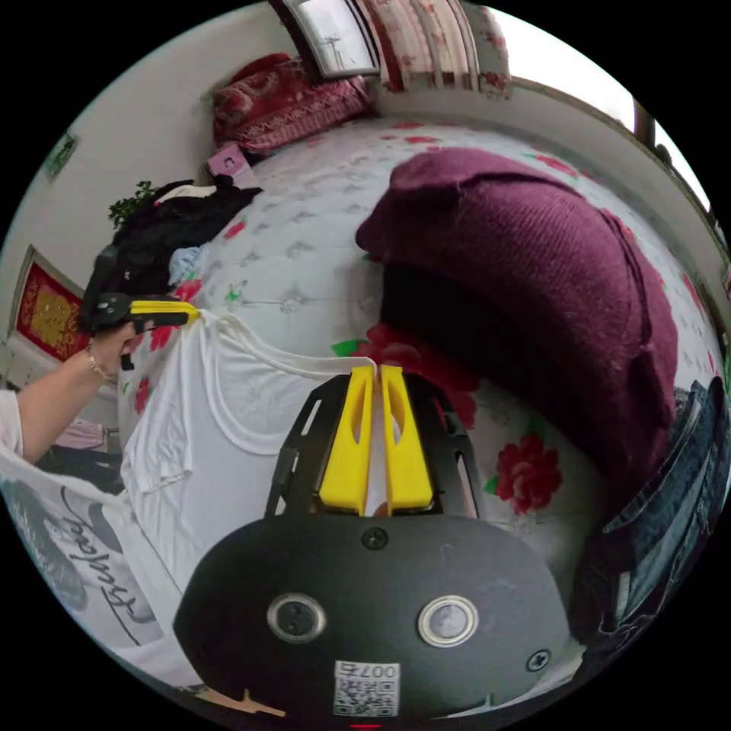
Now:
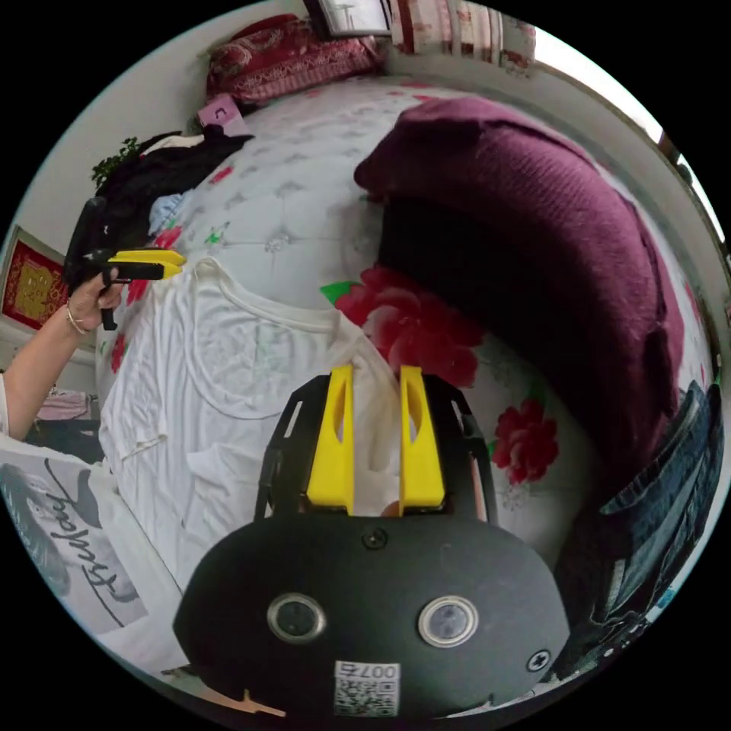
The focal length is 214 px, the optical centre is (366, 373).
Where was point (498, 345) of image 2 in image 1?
[494, 387]
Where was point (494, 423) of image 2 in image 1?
[495, 459]
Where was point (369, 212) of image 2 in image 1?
[371, 271]
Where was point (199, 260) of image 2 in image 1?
[220, 316]
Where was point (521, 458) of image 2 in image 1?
[525, 489]
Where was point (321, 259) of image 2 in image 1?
[331, 318]
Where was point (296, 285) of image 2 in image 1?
[310, 343]
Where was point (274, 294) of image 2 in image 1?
[290, 352]
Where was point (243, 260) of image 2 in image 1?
[260, 319]
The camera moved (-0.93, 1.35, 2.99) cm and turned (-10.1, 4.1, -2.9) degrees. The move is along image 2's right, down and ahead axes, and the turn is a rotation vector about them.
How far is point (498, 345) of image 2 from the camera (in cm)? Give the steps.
In image 1: (494, 387)
Lens distortion: too large to triangulate
Estimated depth ≈ 21.2 cm
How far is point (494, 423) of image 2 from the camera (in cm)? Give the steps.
In image 1: (495, 459)
Lens distortion: too large to triangulate
Estimated depth ≈ 20.0 cm
